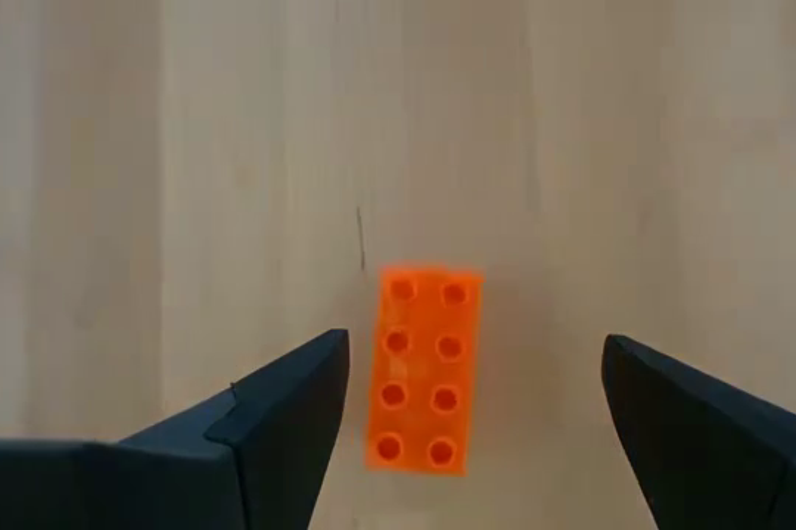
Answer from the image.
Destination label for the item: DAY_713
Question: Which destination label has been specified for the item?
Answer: DAY_713

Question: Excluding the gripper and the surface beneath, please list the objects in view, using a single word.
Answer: Brick

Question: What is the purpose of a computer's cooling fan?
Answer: It moves air to carry heat away from the computer's components.

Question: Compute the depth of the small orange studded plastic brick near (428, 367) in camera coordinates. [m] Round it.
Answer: 0.15 m

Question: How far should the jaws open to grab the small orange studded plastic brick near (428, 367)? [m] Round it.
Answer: 0.03 m

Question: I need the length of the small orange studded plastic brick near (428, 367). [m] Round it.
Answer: 0.06 m

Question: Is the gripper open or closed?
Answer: The gripper is open.

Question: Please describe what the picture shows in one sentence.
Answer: An orange studded plastic brick lies on a pale wooden surface between two dark gripper fingers.

